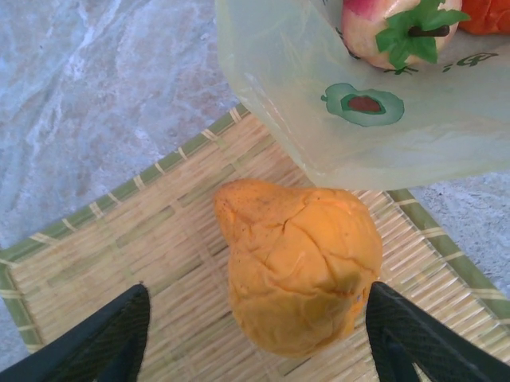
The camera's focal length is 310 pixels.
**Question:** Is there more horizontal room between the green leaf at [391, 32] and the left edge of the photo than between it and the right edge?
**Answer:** yes

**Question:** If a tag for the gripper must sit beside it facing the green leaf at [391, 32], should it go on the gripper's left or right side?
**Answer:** right

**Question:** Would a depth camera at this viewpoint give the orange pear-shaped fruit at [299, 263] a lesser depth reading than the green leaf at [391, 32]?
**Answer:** yes

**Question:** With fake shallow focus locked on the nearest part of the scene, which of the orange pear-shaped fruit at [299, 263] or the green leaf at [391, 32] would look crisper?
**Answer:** the orange pear-shaped fruit

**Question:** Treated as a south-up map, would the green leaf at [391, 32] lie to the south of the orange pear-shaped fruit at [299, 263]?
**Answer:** yes

